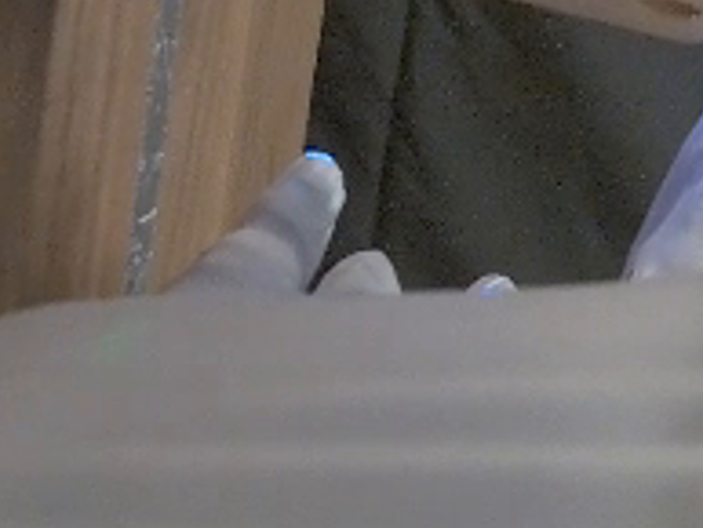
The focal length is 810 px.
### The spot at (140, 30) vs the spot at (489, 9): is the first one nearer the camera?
Yes.

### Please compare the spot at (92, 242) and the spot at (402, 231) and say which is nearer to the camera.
The spot at (92, 242).

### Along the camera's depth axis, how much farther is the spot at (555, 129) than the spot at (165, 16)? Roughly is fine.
Approximately 25 cm.

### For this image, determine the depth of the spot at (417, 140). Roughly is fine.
Approximately 52 cm.

